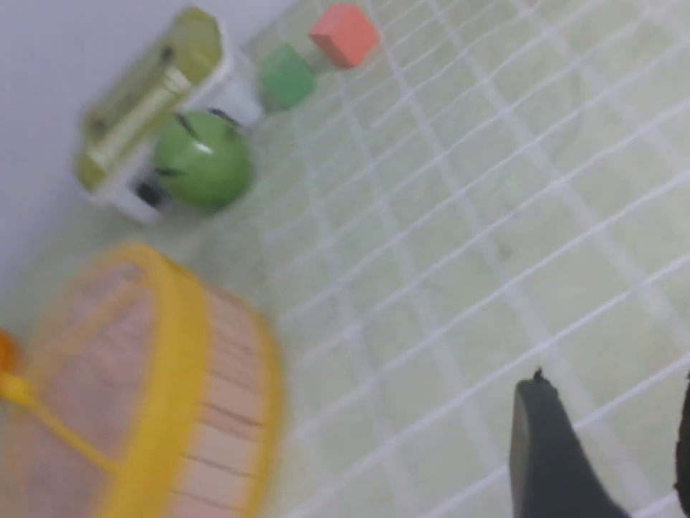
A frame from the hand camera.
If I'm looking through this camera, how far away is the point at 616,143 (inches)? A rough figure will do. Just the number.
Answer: 12
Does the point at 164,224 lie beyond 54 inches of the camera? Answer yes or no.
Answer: no
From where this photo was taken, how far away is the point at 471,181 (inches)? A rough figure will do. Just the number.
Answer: 14
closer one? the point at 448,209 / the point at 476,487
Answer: point at 476,487
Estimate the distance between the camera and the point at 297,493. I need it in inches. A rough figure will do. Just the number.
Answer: 14
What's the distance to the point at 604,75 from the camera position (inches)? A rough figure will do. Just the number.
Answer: 14
